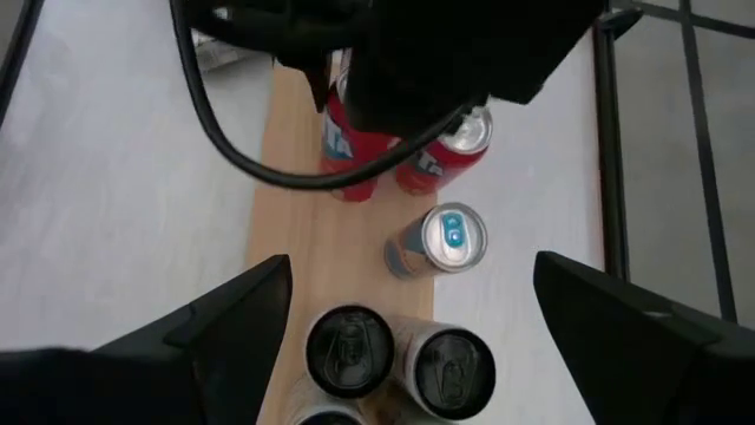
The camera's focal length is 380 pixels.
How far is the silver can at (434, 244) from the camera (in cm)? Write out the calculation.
Physical span ~ 4.6 cm
Edge pixels: (431, 209), (438, 273)
Apparent span = sqrt((438 - 431)**2 + (273 - 209)**2) = 64 px
Depth = focal length * physical span / apparent span = 380 * 4.6 / 64 = 27.3 cm
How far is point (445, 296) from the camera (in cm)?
44.9
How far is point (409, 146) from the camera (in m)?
0.16
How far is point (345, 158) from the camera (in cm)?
30.8
